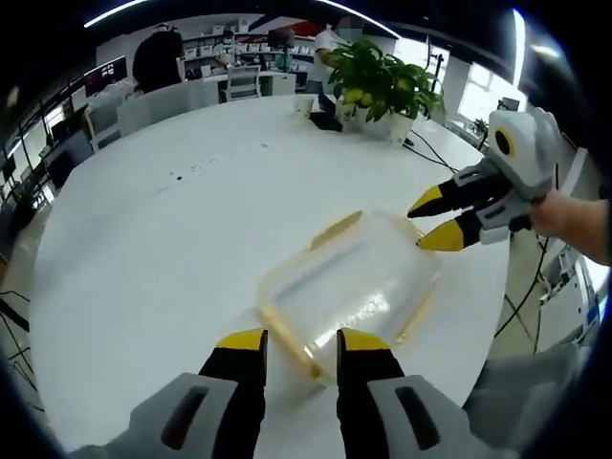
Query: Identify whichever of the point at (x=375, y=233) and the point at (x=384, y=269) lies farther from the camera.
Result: the point at (x=375, y=233)
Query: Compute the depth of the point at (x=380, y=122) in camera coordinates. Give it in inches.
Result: 20.1 inches
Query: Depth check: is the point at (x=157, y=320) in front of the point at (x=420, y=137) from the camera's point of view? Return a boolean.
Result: true
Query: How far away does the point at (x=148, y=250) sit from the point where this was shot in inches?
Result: 8.9 inches
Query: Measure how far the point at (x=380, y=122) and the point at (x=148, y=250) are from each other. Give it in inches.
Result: 25.5 inches
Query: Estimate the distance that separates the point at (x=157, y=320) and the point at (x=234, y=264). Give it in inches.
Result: 4.8 inches
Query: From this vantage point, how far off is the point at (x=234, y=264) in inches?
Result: 9.2 inches
